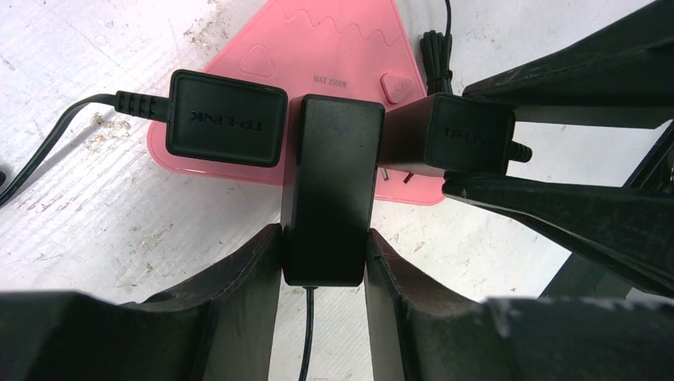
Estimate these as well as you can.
> the depth at the plain plug located at column 332, row 159? Spell it out.
one hundred nineteen millimetres
> What depth does the camera see the outer TP-LINK plug located at column 226, row 117 at? Spell it out.
one hundred one millimetres
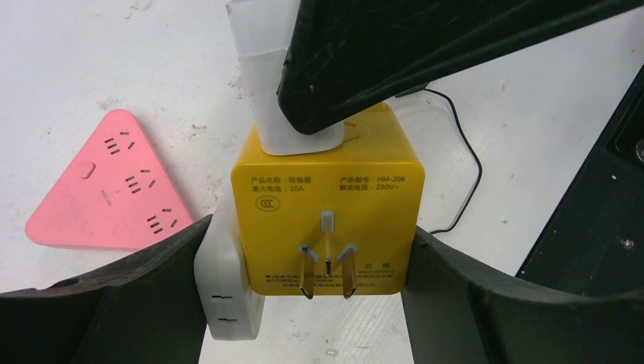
> the depth at pixel column 440, row 284? Spell it out.
ninety-two millimetres
> What depth does the camera see the yellow cube adapter located at column 326, row 205 at? Spell it out.
one hundred millimetres
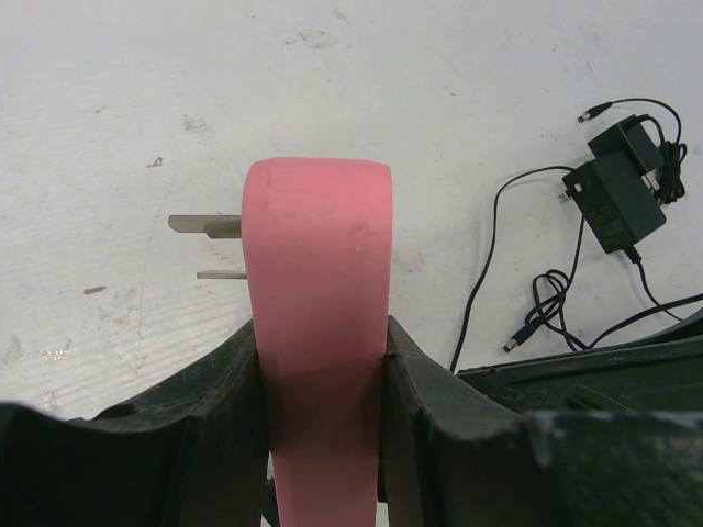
> the depth at pixel column 402, row 423? Spell it out.
eighty-two millimetres
> What depth does the camera see pixel column 335, row 324 at? Spell it out.
one hundred two millimetres
